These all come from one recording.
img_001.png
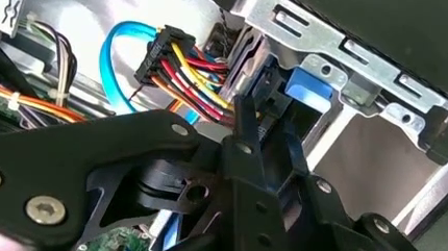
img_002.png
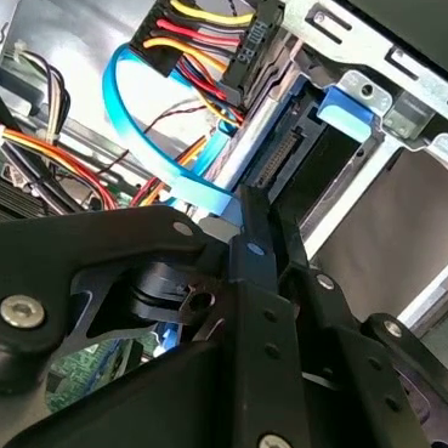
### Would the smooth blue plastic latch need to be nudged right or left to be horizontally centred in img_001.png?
left

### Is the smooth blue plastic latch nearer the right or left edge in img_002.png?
right

